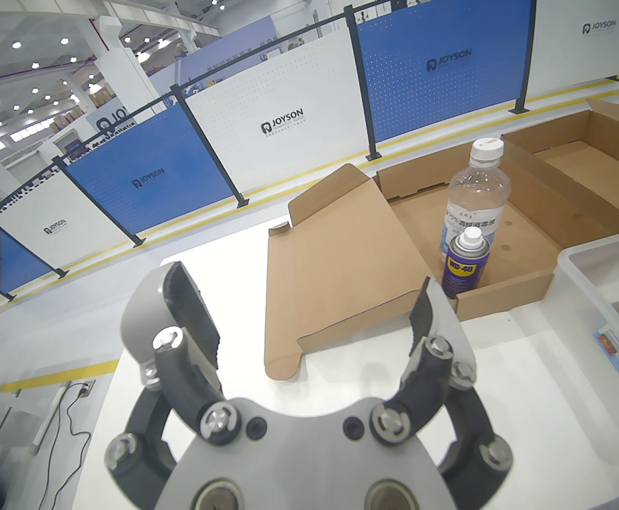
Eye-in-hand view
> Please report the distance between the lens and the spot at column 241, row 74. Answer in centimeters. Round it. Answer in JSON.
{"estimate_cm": 182}
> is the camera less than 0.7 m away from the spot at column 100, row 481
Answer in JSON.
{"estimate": true}
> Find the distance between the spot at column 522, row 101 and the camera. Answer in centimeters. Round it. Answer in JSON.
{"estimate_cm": 203}
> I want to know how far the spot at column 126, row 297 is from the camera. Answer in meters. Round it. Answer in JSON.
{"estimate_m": 2.07}
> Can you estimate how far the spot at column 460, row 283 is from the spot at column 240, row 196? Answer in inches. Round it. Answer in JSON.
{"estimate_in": 98}
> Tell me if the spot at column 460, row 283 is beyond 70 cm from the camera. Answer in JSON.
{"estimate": false}
